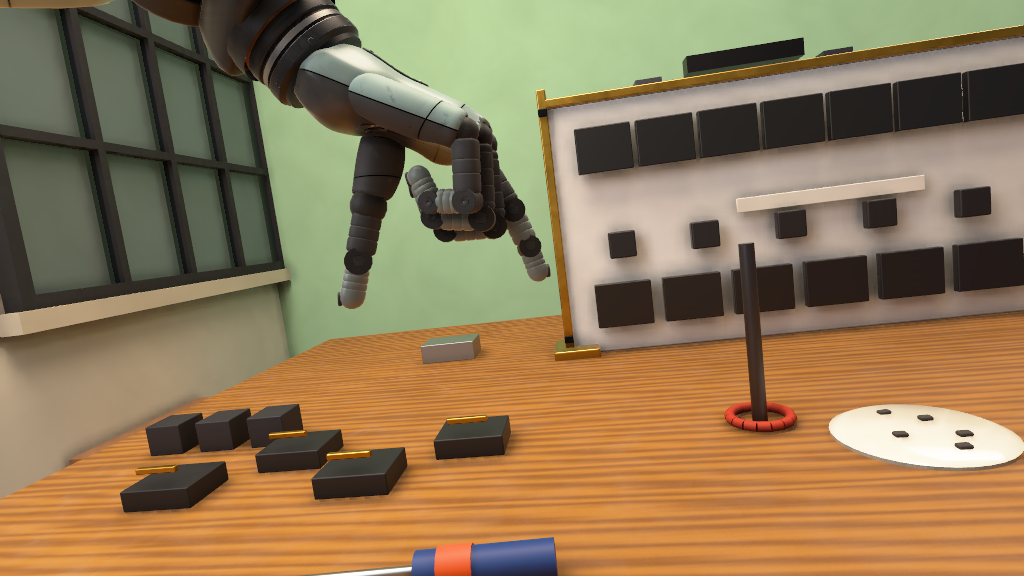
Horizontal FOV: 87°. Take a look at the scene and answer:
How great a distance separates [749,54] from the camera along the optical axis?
5.345 ft

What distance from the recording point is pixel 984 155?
1.073 meters

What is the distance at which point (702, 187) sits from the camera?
113.9 centimetres

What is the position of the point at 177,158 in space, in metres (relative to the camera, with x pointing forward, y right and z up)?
(1.790, -1.108, 0.429)

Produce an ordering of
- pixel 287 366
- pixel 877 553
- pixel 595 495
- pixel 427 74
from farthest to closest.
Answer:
pixel 427 74, pixel 287 366, pixel 595 495, pixel 877 553

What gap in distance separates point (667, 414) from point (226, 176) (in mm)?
1902

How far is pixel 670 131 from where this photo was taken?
1101 millimetres

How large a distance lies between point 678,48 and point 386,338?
1541 mm

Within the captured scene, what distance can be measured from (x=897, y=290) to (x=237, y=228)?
2085mm

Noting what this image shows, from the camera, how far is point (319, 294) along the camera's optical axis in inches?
92.90

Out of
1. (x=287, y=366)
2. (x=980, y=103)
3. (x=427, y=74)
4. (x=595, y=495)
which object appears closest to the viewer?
(x=595, y=495)

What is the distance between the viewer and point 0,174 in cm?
122.0

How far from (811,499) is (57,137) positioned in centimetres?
177.7

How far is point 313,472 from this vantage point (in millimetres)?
744

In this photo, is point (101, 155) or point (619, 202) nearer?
point (619, 202)

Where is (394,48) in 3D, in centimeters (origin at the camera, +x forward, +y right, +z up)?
(219.6, -47.7, 97.3)

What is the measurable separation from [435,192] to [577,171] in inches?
35.87

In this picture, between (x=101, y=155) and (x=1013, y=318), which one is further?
(x=101, y=155)

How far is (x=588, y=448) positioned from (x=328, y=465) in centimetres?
33.5

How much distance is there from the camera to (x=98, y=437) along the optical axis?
144.2 cm

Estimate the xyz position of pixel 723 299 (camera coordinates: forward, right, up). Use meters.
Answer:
(1.163, 0.455, -0.025)

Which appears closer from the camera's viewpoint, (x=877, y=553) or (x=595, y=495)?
(x=877, y=553)

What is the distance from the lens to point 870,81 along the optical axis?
107.9 centimetres
